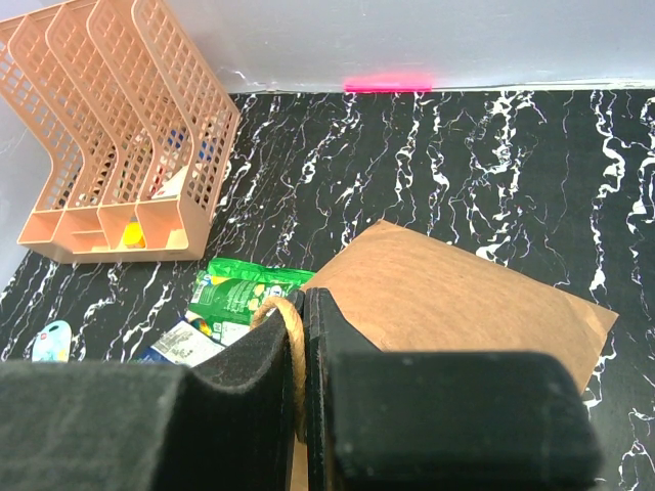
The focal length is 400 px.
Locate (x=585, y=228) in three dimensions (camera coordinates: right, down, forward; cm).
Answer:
(32.0, -2.6, 49.6)

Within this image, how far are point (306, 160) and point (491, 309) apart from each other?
0.450m

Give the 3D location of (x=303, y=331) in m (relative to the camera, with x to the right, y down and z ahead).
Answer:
(-0.007, 0.023, 0.112)

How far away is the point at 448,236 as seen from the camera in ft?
1.797

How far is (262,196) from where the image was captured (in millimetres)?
682

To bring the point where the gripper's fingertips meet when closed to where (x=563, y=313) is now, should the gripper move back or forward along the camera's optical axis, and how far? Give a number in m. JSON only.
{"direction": "forward", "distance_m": 0.175}

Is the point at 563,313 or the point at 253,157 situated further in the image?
the point at 253,157

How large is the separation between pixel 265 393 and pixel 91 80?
76.0cm

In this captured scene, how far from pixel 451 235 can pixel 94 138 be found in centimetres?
66.8

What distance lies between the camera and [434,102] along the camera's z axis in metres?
0.659

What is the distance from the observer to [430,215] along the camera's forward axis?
57.0cm

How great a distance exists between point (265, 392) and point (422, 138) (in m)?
0.619

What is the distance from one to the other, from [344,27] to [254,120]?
0.787 feet

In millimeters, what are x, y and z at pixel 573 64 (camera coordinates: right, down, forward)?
(358, -269, 581)

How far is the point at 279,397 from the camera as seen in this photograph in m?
0.093

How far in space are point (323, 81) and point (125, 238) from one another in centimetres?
45.3

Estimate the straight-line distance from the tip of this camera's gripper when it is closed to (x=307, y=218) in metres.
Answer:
0.489

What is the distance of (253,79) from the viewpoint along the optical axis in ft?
2.655

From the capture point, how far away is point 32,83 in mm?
645

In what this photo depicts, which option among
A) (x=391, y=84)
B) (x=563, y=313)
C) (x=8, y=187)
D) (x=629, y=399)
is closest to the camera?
(x=563, y=313)

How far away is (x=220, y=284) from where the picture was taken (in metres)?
0.593

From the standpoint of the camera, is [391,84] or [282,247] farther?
[391,84]

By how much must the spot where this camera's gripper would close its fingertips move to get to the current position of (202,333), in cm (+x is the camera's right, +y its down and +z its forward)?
(-16.6, 10.0, 40.4)

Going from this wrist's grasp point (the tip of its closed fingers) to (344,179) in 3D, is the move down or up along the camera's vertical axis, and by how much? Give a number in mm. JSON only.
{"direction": "up", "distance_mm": 128}

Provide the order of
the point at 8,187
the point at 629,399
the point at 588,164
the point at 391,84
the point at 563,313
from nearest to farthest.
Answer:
the point at 563,313, the point at 629,399, the point at 588,164, the point at 391,84, the point at 8,187

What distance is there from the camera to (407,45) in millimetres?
637

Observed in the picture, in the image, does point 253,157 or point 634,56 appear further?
point 253,157
